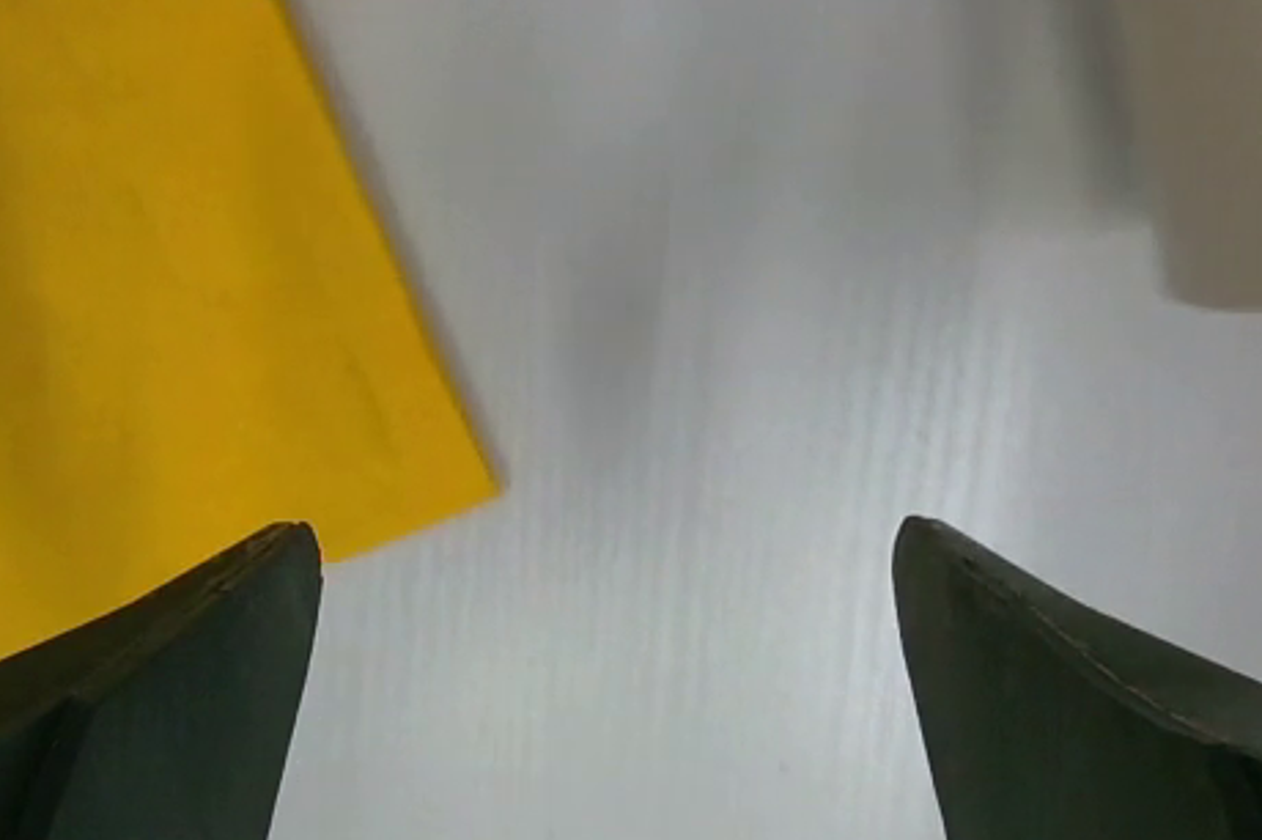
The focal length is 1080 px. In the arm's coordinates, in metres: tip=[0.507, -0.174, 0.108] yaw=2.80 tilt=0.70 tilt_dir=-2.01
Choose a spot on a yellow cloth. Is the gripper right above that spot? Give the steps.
Yellow cloth: at (61, 319)
Spot straight below the gripper: (579, 444)
Error right in the image ≈ -0.103 m
Error up in the image ≈ 0.027 m
Image right, in the arm's axes = (cos(yaw), sin(yaw)) = (cos(2.80), sin(2.80)) = (-0.942, 0.335)
Image up, in the arm's axes = (-sin(yaw), cos(yaw)) = (-0.335, -0.942)
Move = error right · image right + error up · image up = -0.103 · (-0.942, 0.335) + 0.027 · (-0.335, -0.942) = (0.088, -0.060) m
Goal = tip + move = (0.507, -0.174) + (0.088, -0.060) = (0.595, -0.234) m
Distance to move = √(0.088² + (-0.060)²) = 0.107 m
Lined up (within 0.02 m)? 0.107 ≥ 0.02, so no
